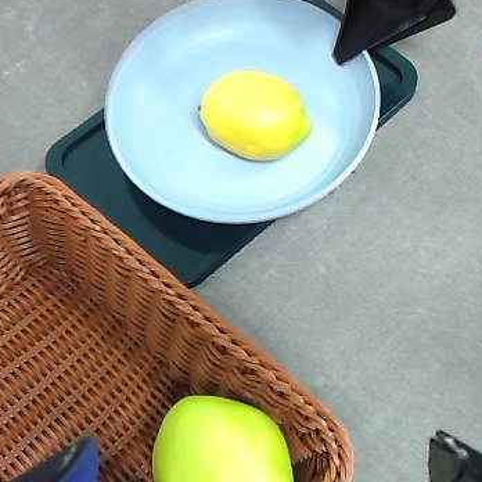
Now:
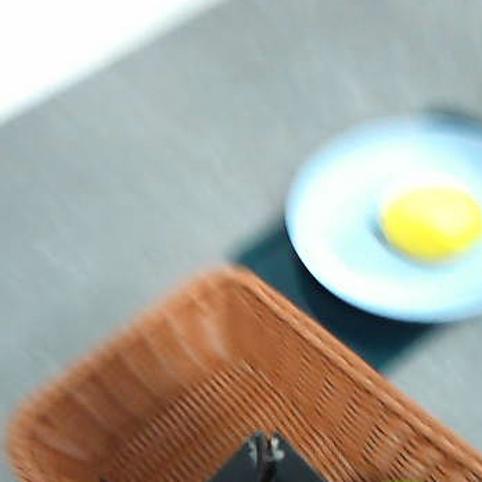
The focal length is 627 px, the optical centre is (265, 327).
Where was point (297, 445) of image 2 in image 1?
[111, 352]
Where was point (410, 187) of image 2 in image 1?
[226, 69]
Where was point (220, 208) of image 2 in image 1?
[33, 89]
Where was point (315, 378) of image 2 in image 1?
[121, 286]
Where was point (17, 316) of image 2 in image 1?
out of view
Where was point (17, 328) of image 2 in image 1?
out of view
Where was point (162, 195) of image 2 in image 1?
out of view
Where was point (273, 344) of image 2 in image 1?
[78, 250]
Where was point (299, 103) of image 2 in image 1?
out of view
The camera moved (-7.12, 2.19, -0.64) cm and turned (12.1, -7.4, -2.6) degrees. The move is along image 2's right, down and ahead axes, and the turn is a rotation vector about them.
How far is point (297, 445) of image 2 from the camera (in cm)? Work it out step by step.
Same point in image 1: (111, 352)
Lens distortion: small
With the camera's turn undone = (111, 352) rotated by (-12.1, 7.4, 2.6) degrees = (188, 480)
Shift in x = 188 - 297 = -109 px
Pixels from centre = 188 - 265 = -77 px
Depth = (focal length * move right - pixels from centre * move ahead) / shift = (627 * (-7.12) - (-77) * (-0.64)) / (-109) = (-4464.24 - 49.28) / (-109) = -4513.52 / (-109) = 41.4 cm
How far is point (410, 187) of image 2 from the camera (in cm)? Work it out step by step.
Same point in image 1: (226, 69)
Lens distortion: small
With the camera's turn undone = (226, 69) rotated by (-12.1, 7.4, 2.6) degrees = (315, 214)
Shift in x = 315 - 410 = -95 px
Pixels from centre = 315 - 265 = 50 px
Depth = (focal length * move right - pixels from centre * move ahead) / shift = (627 * (-7.12) - 50 * (-0.64)) / (-95) = (-4464.24 - (-32)) / (-95) = -4432.24 / (-95) = 46.7 cm
